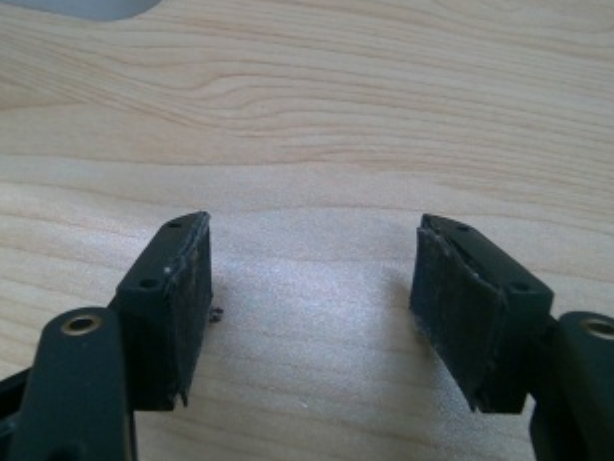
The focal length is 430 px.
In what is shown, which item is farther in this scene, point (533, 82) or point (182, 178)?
point (533, 82)

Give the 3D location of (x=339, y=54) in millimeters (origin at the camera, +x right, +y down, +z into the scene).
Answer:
(11, -62, 155)

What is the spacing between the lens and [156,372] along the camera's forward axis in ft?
0.219

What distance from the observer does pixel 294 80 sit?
14.7 centimetres

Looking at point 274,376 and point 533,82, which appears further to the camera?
point 533,82

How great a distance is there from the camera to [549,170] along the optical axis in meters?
0.135

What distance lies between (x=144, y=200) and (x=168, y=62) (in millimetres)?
57

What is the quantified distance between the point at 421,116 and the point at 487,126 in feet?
0.069

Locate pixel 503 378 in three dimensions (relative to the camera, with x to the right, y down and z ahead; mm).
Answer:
(32, 24, 72)

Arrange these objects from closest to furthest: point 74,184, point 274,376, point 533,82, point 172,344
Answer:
point 172,344
point 274,376
point 74,184
point 533,82

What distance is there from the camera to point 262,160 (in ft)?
0.425

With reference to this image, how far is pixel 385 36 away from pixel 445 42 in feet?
0.071

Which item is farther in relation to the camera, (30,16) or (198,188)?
(30,16)

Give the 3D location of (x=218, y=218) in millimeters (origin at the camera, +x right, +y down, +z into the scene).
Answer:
(-25, -3, 119)

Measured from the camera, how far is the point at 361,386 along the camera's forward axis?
0.100 metres

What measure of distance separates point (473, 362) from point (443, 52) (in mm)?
122

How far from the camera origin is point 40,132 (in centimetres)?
13.0

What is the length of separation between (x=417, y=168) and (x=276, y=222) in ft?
0.152

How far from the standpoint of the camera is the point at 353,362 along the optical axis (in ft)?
0.336

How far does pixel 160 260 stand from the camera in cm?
7.1

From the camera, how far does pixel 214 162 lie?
0.421ft

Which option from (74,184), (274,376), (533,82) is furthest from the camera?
(533,82)

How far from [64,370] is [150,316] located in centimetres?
1.4
